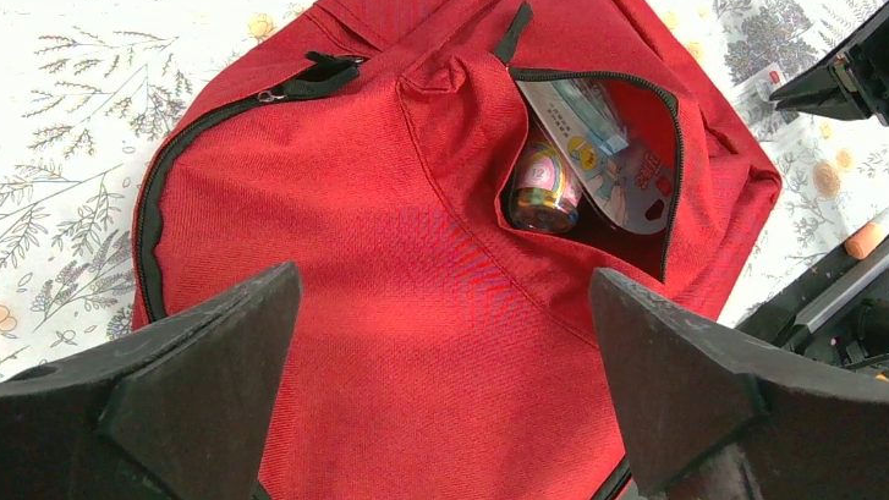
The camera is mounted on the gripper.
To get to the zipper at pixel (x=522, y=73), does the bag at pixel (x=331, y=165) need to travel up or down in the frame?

up

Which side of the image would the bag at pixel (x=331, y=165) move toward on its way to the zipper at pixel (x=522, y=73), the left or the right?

right

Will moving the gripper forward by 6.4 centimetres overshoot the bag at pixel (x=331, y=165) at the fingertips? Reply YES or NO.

NO

